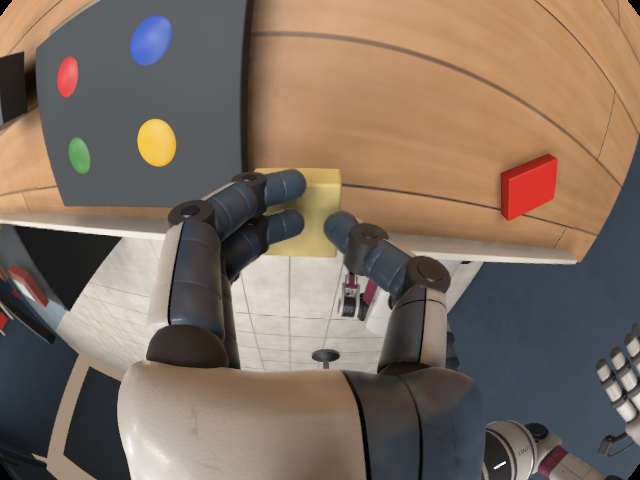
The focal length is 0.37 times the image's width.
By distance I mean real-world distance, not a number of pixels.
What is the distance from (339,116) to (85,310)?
404.9 centimetres

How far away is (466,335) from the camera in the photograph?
155.5 centimetres

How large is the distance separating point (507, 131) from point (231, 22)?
0.264m

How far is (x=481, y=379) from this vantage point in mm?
1242

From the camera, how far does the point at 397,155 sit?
0.195 metres

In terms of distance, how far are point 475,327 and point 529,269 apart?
67.1cm

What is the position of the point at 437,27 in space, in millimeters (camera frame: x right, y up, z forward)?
(96, 174, 119)

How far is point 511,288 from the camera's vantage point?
45.82 inches

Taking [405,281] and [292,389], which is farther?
[405,281]

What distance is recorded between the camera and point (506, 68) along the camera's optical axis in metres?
0.129

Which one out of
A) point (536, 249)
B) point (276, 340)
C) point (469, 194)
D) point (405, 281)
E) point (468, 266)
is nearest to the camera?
point (405, 281)

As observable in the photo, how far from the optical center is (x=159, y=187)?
17.8 cm

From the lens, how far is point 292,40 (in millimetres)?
133

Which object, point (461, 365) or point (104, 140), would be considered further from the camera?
point (461, 365)

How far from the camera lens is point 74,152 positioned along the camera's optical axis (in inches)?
5.46

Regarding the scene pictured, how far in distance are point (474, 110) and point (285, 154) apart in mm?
182

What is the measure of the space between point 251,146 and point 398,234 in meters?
0.174

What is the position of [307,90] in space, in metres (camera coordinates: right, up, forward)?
(-0.010, 0.118, 0.160)

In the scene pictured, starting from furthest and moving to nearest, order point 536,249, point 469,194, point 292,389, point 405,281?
point 536,249
point 469,194
point 405,281
point 292,389

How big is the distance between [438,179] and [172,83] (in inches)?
9.85

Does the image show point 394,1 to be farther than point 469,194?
No

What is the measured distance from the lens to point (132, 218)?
223mm

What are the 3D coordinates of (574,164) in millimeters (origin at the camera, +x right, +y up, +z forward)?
(357, 106, 176)
